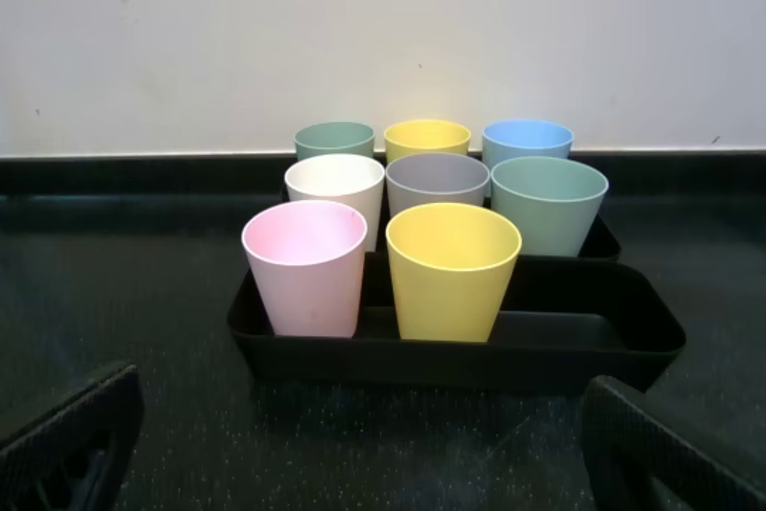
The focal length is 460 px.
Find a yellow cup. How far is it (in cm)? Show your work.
Position in the image: (454, 243)
Edge pixels: (453, 203), (453, 339)
Span in the image = 339 - 203 = 136 px
Physical span: about 8.4 cm
Depth = focal length * physical span / span in the image = 460 * 8.4 / 136 = 28.4 cm
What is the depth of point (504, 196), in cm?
30.2
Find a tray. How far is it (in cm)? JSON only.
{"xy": [587, 325], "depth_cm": 31.2}
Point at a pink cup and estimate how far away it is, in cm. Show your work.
Position in the image: (304, 236)
Edge pixels: (304, 200), (304, 335)
Span in the image = 335 - 200 = 135 px
Physical span: about 8.5 cm
Depth = focal length * physical span / span in the image = 460 * 8.5 / 135 = 29.0 cm
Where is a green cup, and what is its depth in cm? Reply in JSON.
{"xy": [328, 136], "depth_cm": 45.7}
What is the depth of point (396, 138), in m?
0.42
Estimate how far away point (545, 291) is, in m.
0.32
